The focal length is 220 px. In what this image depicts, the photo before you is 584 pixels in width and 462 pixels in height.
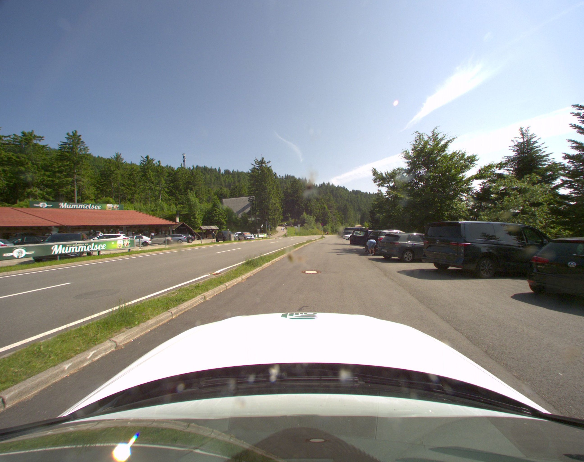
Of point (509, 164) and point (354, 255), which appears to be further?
point (509, 164)

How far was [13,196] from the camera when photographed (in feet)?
193

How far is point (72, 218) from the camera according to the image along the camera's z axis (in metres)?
34.0

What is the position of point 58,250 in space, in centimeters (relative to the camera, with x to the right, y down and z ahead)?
(-1088, 92, 1001)

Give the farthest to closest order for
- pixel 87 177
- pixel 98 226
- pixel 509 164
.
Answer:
pixel 87 177 → pixel 98 226 → pixel 509 164

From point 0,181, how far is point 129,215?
32.2 meters

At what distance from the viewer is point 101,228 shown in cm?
3681

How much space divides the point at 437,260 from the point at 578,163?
9039mm

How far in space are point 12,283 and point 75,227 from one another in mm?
37081

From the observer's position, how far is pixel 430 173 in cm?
1607

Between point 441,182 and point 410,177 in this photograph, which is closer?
point 441,182

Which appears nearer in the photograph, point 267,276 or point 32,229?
point 267,276

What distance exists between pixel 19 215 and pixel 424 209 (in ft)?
165

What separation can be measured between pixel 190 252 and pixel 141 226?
3367 centimetres

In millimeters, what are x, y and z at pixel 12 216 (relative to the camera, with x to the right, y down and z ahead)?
(-38906, -1767, 29986)

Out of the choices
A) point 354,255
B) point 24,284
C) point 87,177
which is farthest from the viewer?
point 87,177

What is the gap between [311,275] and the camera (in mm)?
7520

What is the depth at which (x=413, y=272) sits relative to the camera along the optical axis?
7.94m

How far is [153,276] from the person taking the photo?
723cm

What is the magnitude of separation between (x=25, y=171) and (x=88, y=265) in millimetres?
64277

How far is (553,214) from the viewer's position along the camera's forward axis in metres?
10.0

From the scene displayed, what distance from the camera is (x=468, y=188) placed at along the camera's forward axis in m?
15.7

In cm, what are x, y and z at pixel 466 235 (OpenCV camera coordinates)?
(561, 20, 718)
